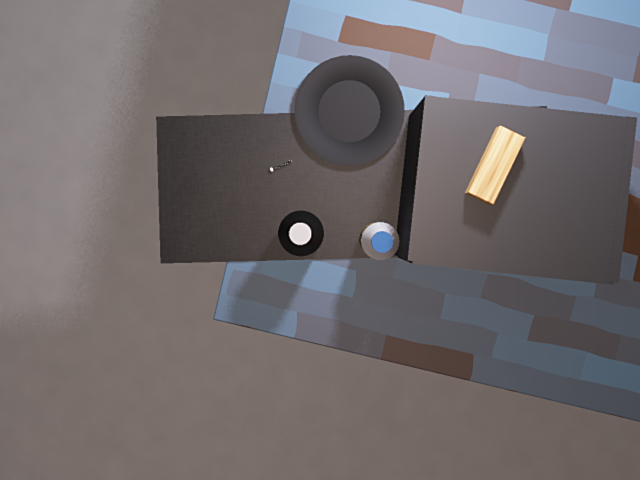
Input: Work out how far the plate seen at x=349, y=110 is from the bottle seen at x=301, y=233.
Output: 0.9ft
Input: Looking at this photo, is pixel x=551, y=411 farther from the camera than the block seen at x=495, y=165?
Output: yes
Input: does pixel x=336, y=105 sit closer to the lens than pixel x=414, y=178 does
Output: no
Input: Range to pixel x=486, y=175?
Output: 4.1ft
